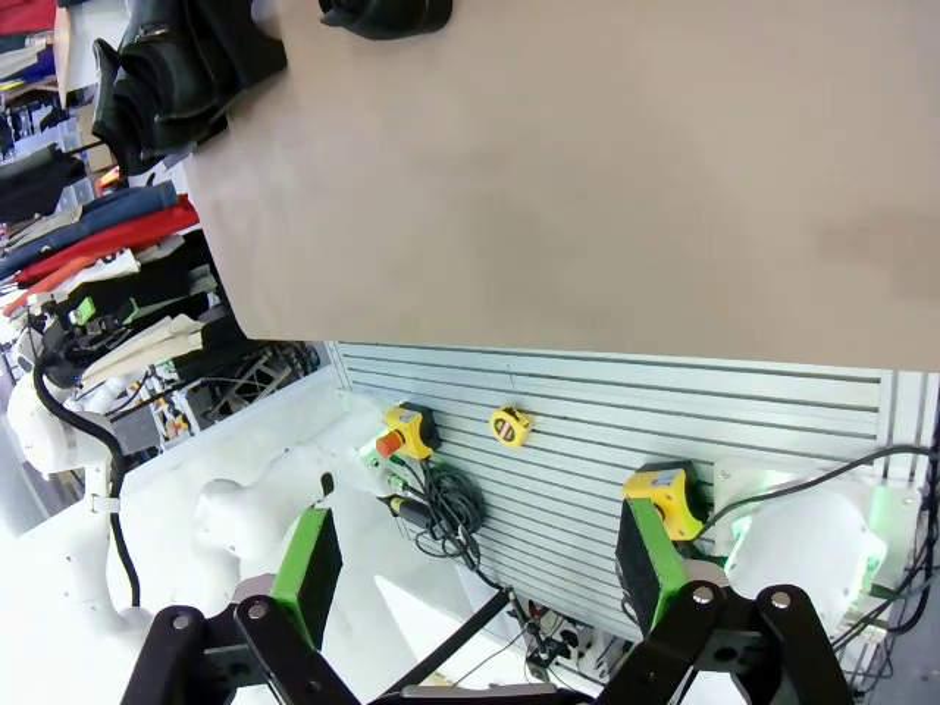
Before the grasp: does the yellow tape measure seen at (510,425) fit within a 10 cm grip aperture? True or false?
true
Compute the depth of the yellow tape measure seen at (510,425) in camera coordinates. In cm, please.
75.4
